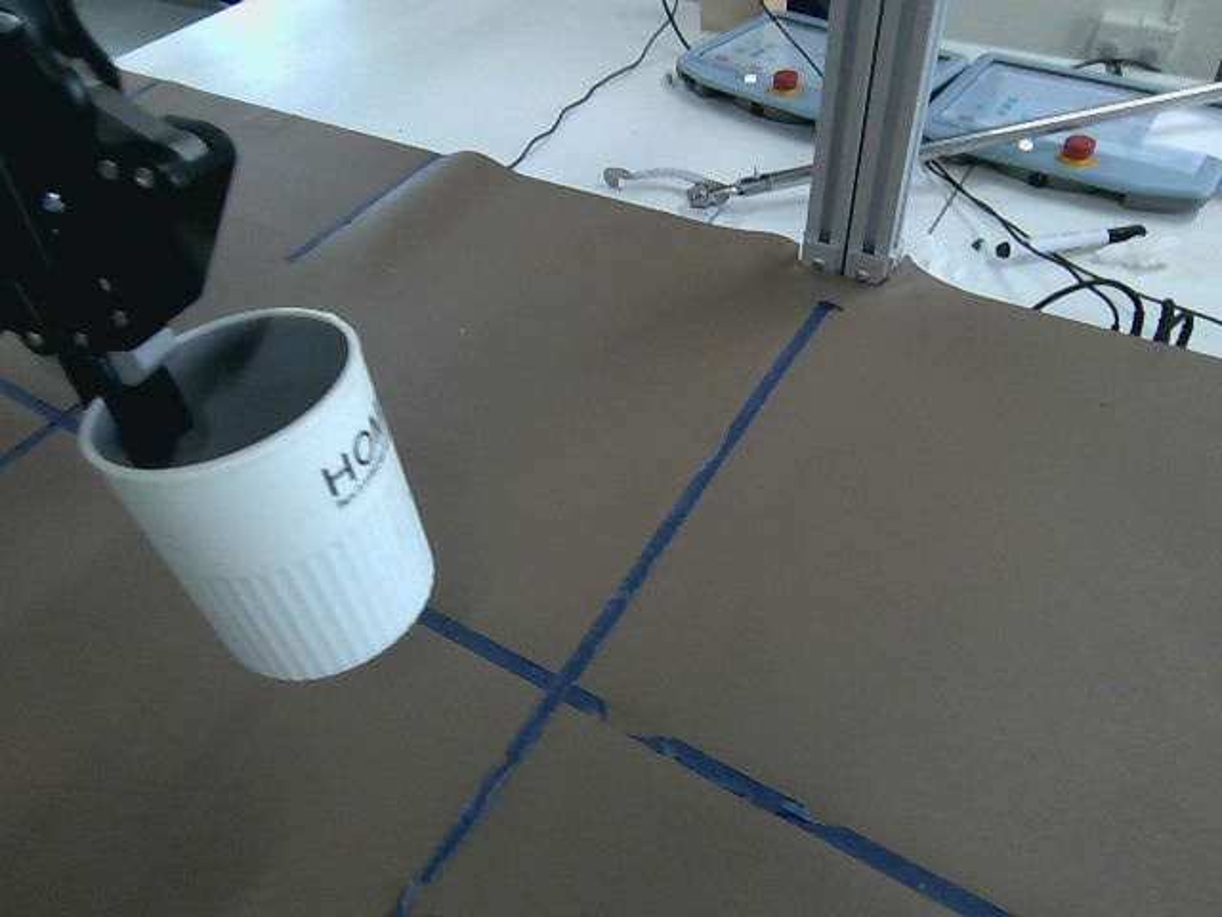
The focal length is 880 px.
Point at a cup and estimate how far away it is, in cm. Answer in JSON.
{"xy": [281, 516], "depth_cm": 27.3}
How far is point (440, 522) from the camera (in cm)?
50.3
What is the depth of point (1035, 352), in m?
0.573
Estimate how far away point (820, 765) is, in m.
0.391
